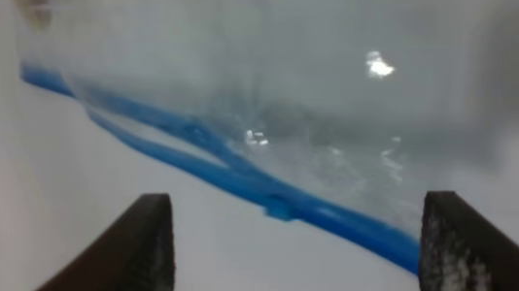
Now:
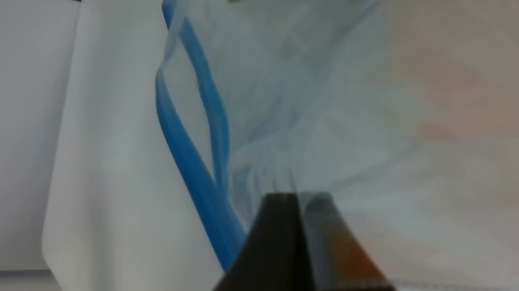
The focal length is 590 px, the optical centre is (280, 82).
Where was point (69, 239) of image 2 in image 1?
out of view
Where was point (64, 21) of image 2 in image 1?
out of view
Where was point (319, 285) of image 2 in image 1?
on the gripper
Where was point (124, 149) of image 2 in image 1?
out of view
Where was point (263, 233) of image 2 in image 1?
on the gripper
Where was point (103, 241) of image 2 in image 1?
out of view
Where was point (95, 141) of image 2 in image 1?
out of view
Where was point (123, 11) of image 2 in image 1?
out of view
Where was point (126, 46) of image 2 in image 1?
out of view
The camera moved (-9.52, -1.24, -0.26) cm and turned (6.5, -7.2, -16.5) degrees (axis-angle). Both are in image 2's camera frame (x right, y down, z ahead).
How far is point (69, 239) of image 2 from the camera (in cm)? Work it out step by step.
In image 1: out of view, so can't triangulate
Depth ~ 64.8 cm
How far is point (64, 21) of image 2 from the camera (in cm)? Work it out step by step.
In image 1: out of view, so can't triangulate
Depth ~ 77.3 cm
